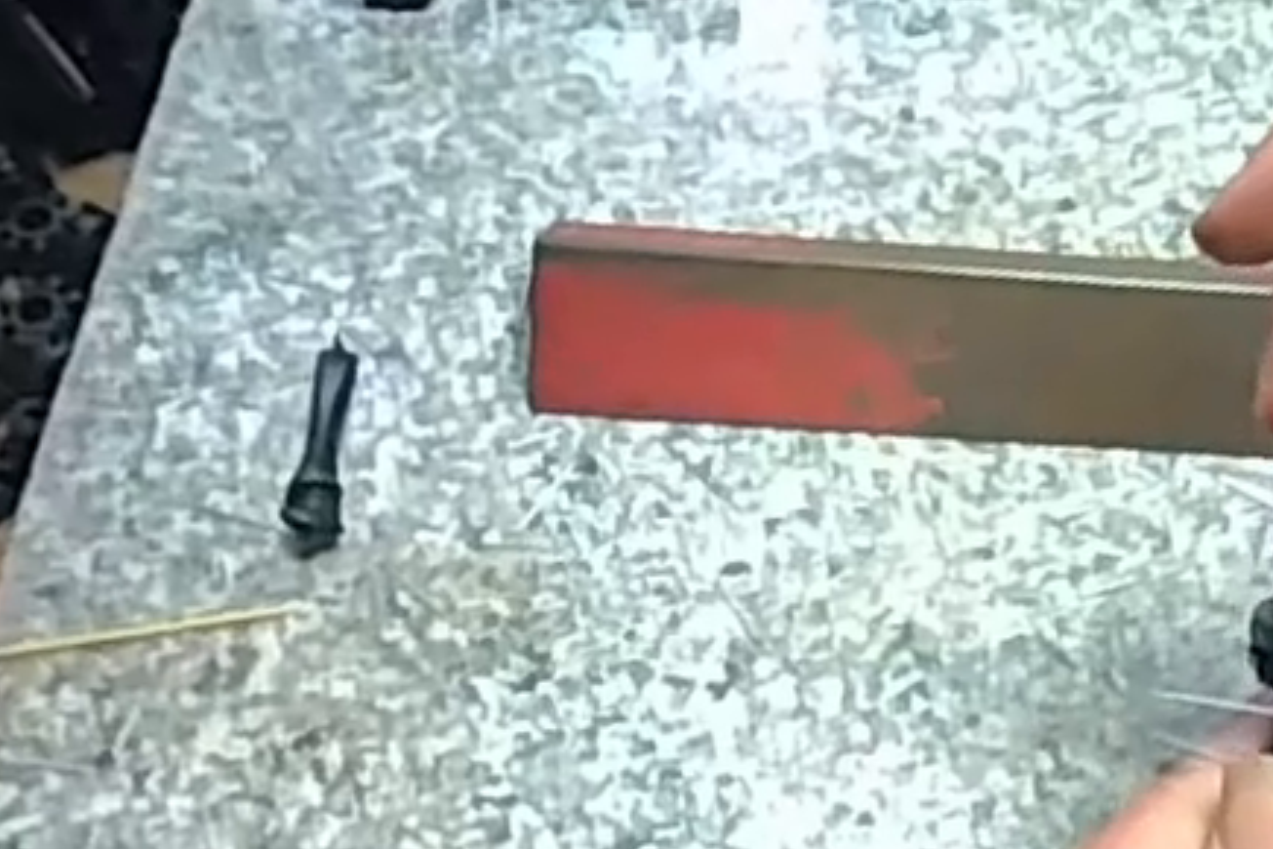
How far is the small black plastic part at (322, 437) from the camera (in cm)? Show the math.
Edge pixels: (331, 343), (308, 558)
Physical span ≈ 4.5 cm
Span in pixels = √((331 - 308)² + (558 - 343)²) = 216 px
Focal length ≈ 1850 px
Depth = focal length × physical span / span in pixels = 1850 × 4.5 / 216 = 38.5 cm
